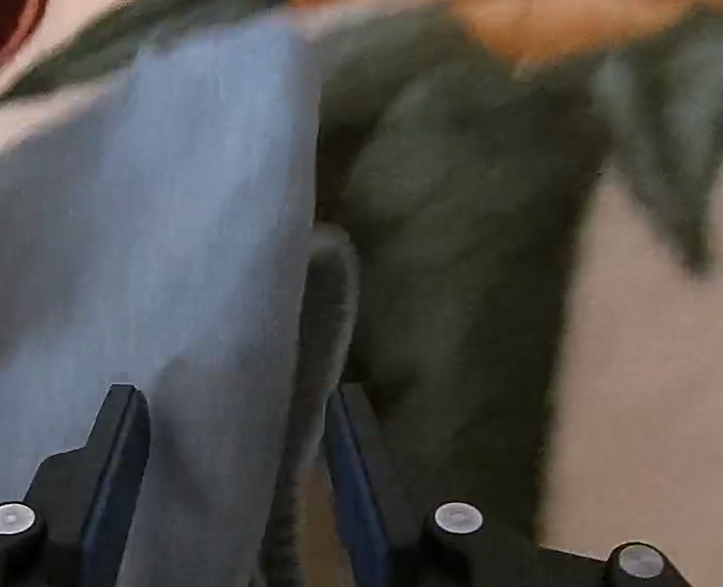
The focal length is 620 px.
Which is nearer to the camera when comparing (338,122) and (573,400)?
(573,400)

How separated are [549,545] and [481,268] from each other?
0.275 feet

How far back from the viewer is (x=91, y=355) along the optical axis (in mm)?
136

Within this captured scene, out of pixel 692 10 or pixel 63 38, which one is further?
pixel 63 38

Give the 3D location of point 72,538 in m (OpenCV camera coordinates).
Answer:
(-0.035, 0.032, 0.069)

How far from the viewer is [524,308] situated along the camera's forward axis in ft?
0.58

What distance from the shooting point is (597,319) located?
0.559ft

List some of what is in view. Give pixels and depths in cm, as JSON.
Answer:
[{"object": "pants", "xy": [121, 220], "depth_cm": 15.2}]

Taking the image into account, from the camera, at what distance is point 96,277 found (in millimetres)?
147

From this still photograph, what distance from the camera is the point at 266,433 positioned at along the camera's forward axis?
11.5 centimetres

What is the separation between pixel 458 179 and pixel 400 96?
0.181 ft

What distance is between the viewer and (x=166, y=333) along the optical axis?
0.424 ft

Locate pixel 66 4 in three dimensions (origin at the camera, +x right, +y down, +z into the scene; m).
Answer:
(-0.225, -0.227, 0.408)

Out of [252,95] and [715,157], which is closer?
[252,95]

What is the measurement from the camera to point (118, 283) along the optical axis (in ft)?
0.47

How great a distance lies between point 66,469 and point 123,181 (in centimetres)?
9.8

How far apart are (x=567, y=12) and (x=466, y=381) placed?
0.19 m

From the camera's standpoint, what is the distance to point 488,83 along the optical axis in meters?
0.23
